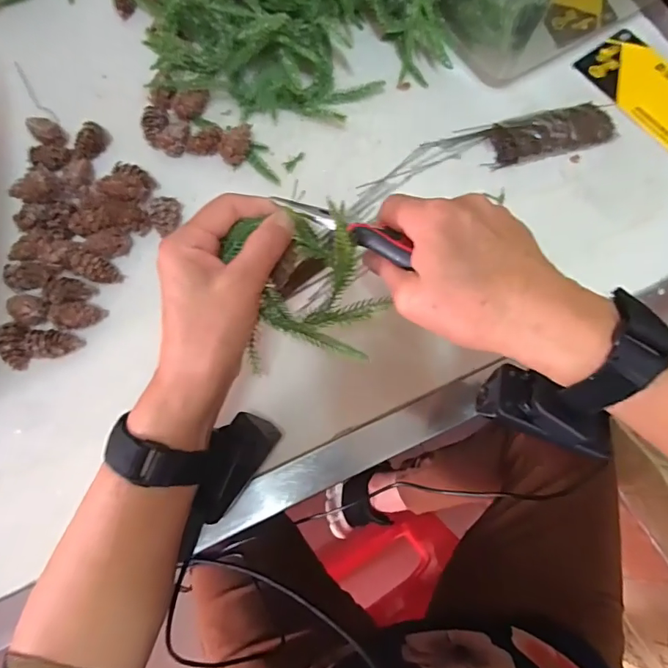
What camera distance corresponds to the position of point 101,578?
0.844 feet

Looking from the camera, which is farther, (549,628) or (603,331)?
(549,628)

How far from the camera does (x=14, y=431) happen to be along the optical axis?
338 mm

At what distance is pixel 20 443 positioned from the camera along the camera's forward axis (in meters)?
0.339

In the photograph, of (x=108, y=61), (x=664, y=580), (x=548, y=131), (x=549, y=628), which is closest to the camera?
(x=548, y=131)

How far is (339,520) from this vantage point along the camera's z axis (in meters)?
0.819

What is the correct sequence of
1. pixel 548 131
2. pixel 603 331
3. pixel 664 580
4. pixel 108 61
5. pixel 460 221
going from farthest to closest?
1. pixel 664 580
2. pixel 108 61
3. pixel 548 131
4. pixel 460 221
5. pixel 603 331

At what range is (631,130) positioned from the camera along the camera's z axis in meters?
0.414

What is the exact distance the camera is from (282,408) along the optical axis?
345 millimetres

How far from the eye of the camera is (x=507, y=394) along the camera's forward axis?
25.8 centimetres

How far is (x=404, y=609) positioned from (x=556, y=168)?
1.763 feet

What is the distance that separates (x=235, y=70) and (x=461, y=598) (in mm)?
594

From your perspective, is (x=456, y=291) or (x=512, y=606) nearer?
(x=456, y=291)

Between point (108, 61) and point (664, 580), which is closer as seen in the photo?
point (108, 61)

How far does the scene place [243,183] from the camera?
40.5cm

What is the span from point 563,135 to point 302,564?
19.91 inches

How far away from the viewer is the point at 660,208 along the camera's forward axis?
40.4 centimetres

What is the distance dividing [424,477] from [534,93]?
1.886ft

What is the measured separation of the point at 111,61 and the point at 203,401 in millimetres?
379

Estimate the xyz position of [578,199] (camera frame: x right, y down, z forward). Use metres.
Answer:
(0.217, -0.120, 0.412)

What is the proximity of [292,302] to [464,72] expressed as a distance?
28.4cm

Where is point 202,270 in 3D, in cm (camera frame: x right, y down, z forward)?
(-7.2, -3.5, 25.1)

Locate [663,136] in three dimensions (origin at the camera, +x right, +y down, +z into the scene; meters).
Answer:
(0.301, -0.181, 0.422)
